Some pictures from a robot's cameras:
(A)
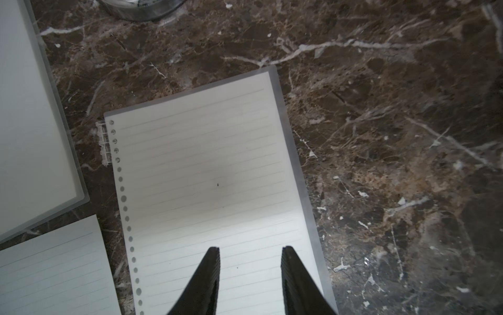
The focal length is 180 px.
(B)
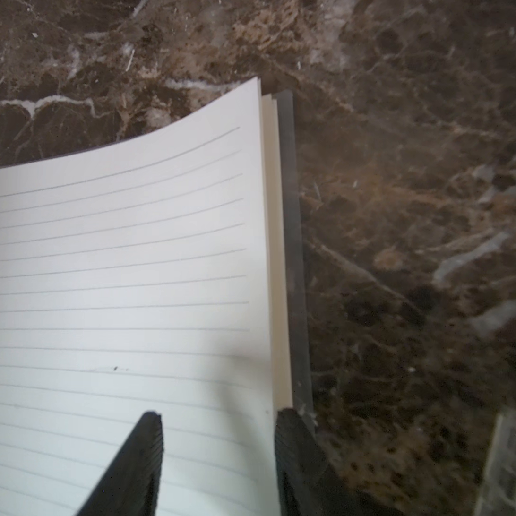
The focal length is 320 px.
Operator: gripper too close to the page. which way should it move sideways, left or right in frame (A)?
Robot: right
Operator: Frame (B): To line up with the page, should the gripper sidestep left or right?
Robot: left
